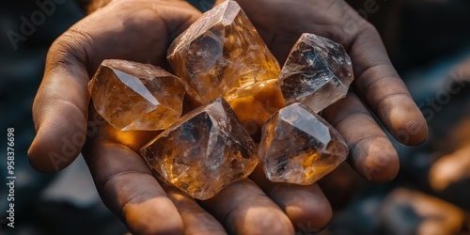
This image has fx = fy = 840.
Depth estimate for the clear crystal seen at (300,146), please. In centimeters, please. 32.9 centimeters
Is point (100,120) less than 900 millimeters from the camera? yes
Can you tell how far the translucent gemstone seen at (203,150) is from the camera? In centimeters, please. 32.9 centimeters
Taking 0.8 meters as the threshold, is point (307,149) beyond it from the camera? no
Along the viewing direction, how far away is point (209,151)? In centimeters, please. 32.7 centimeters
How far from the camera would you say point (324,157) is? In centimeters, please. 32.5 centimeters
